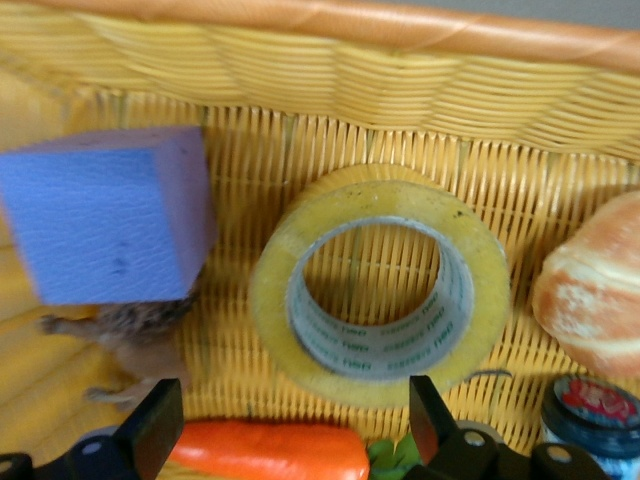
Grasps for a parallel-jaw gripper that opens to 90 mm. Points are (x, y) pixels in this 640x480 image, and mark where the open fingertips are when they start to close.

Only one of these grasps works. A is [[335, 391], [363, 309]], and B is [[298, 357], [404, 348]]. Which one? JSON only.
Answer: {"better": "A", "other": "finger_hits_object"}

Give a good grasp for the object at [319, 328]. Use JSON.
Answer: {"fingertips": [[246, 300], [326, 287]]}

